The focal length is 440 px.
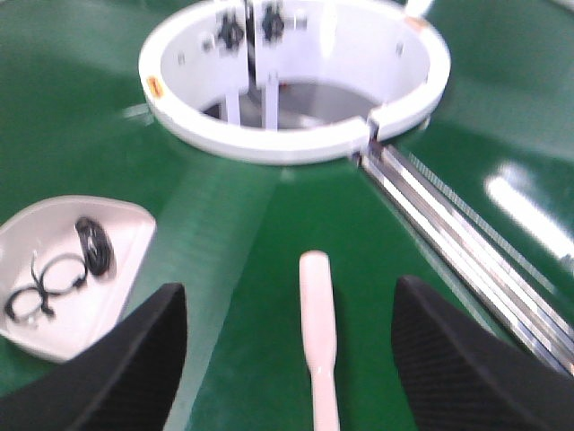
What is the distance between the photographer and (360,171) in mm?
752

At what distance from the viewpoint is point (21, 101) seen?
2.830 ft

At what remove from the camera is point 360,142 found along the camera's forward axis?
767 mm

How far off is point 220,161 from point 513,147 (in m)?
0.520

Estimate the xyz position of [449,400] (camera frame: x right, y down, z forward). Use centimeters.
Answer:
(3.2, 3.9, 8.9)

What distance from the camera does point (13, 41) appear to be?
1010mm

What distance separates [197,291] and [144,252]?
102 millimetres

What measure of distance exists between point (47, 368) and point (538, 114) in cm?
91.2

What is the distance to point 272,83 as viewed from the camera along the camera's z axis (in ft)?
4.032

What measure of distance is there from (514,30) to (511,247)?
2.252ft

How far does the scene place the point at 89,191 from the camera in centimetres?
70.5

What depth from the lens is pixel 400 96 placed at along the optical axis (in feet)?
3.404

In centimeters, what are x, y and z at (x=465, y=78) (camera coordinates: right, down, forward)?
(37.9, -26.0, 94.5)

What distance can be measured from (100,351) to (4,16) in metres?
1.283

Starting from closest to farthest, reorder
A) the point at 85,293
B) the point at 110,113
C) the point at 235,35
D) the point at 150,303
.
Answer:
the point at 150,303
the point at 85,293
the point at 110,113
the point at 235,35

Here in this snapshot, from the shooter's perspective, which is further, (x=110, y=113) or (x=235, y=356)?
(x=110, y=113)

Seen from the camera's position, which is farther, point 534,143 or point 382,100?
point 382,100

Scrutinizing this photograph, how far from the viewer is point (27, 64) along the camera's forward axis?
951 mm

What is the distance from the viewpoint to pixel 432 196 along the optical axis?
71.6 centimetres

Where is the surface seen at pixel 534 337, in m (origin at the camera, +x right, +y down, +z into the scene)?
(0.305, 0.167, 0.552)

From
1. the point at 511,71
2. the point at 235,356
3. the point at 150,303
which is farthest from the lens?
the point at 511,71

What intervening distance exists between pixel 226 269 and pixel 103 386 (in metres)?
0.540

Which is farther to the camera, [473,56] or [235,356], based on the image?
[473,56]
